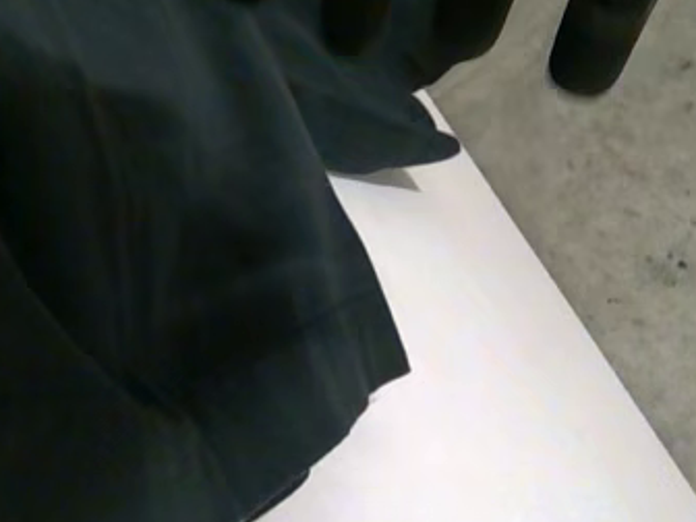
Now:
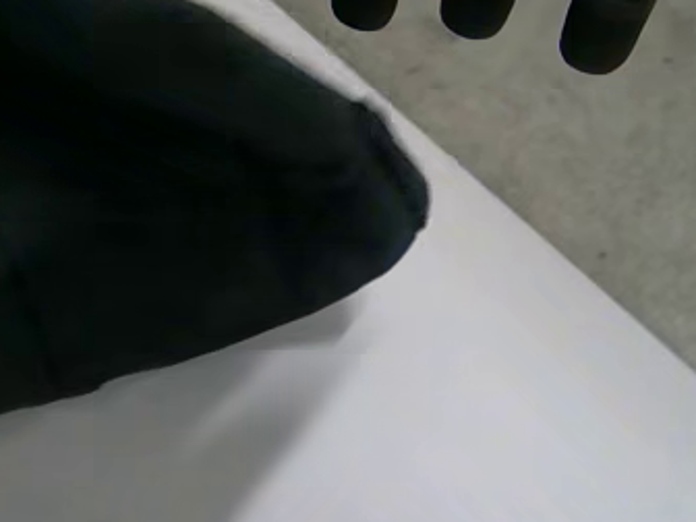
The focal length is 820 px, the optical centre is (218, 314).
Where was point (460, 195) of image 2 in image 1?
[635, 438]
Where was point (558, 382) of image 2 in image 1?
out of view
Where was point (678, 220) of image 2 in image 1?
out of view
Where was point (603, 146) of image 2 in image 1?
out of view
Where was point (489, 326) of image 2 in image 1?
out of view
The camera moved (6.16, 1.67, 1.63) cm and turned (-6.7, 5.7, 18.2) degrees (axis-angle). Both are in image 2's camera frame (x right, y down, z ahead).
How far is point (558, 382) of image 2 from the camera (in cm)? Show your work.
Match in image 1: out of view, so can't triangulate
Depth ≈ 41.4 cm
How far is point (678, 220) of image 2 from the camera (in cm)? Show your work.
Match in image 1: out of view, so can't triangulate
Depth ≈ 55.6 cm
